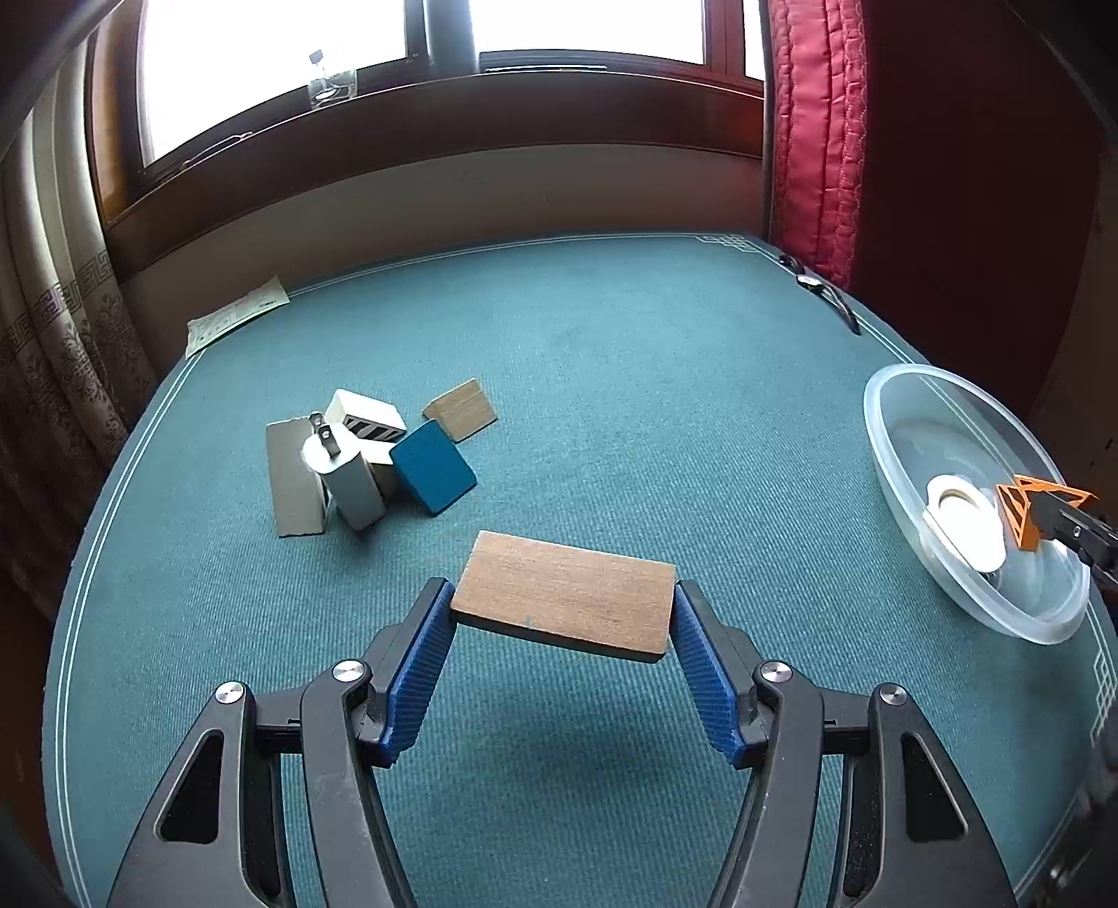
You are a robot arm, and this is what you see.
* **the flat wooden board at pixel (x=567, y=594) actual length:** 6 cm
